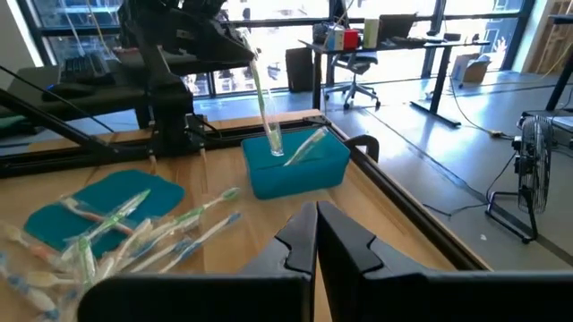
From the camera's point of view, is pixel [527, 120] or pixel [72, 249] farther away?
pixel [527, 120]
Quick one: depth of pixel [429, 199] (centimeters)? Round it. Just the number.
191
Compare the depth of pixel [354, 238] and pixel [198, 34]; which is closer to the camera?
pixel [354, 238]
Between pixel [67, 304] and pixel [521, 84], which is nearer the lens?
pixel [67, 304]
